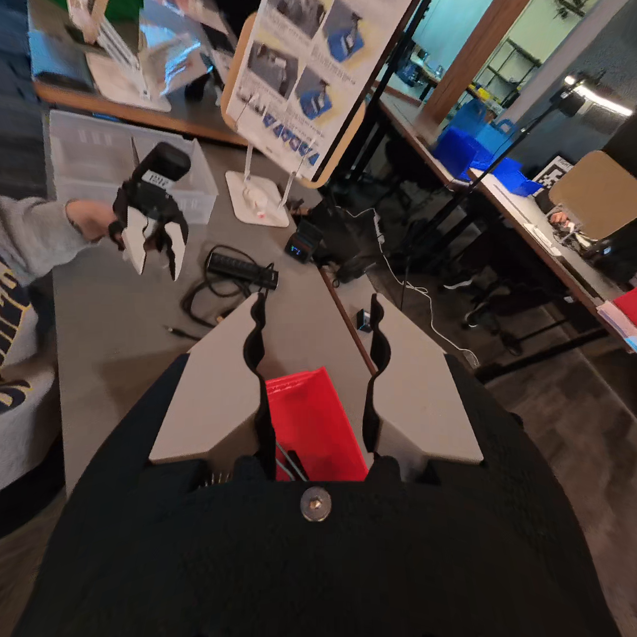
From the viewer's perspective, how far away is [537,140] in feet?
9.95

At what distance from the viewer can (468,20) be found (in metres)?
3.41

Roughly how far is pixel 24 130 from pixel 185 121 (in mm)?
1400

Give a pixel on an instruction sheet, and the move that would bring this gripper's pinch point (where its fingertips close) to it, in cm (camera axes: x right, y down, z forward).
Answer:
[293, 86], offset (-5.9, -53.1, 47.3)

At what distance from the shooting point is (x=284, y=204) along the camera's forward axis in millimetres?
880

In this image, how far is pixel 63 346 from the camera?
438 millimetres

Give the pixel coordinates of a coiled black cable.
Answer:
(203, 303)

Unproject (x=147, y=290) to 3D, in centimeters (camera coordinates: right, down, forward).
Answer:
(-34.9, -5.7, 54.5)

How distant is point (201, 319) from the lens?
552 millimetres

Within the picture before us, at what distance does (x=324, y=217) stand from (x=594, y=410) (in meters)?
3.22

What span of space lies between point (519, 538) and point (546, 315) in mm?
4057

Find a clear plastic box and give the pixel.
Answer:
(103, 155)

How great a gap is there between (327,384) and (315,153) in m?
0.57

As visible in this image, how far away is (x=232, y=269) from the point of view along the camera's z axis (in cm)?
63.5

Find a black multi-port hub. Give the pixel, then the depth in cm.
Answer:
(241,267), 65.0 cm

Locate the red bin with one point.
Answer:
(310, 424)

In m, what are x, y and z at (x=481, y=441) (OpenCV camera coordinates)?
(0.039, 0.030, 0.065)

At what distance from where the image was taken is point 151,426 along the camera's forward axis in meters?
0.07

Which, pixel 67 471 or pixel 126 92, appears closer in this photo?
pixel 67 471

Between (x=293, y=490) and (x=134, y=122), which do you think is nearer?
(x=293, y=490)

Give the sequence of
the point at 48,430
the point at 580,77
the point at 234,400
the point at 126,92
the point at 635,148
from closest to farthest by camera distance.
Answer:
the point at 234,400 < the point at 48,430 < the point at 126,92 < the point at 635,148 < the point at 580,77

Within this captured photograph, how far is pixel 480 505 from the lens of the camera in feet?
0.17

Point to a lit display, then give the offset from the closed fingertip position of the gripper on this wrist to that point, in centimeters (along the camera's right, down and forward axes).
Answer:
[299,248], offset (-5.3, -18.2, 59.1)
